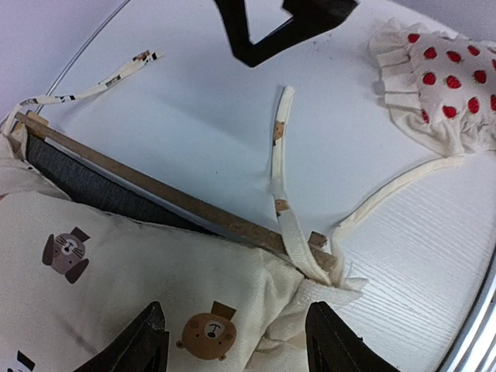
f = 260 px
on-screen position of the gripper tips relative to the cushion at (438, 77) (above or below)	below
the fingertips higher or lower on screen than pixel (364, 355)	higher
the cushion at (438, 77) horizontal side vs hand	right
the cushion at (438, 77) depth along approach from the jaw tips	17 centimeters
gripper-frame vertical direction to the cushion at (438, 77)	up
